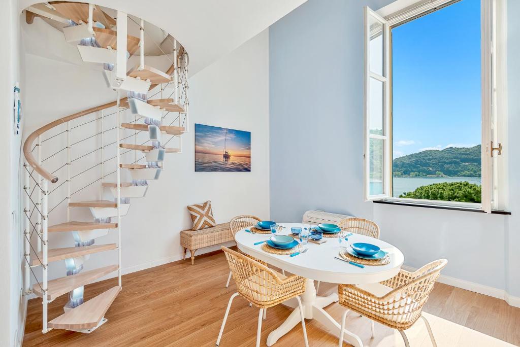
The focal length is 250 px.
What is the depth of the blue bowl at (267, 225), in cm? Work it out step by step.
Opposite edges: (256, 224), (275, 224)
True size: about 18.2 cm
Apparent size = 275 - 256 = 19 px
Depth = focal length * true size / apparent size = 250 * 18.2 / 19 = 239.5 cm
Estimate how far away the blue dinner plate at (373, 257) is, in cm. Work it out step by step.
Opposite edges: (345, 251), (387, 255)
True size: about 27.9 cm
Apparent size = sqrt((387 - 345)^2 + (255 - 251)^2) = 42 px
Depth = focal length * true size / apparent size = 250 * 27.9 / 42 = 166.1 cm
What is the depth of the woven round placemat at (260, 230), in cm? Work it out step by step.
Opposite edges: (250, 228), (271, 232)
True size: about 20.3 cm
Apparent size = sqrt((271 - 250)^2 + (232 - 228)^2) = 21 px
Depth = focal length * true size / apparent size = 250 * 20.3 / 21 = 241.7 cm
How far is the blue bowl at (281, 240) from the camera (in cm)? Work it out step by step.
Opposite edges: (269, 240), (294, 240)
True size: about 19.3 cm
Apparent size = 294 - 269 = 25 px
Depth = focal length * true size / apparent size = 250 * 19.3 / 25 = 193.0 cm
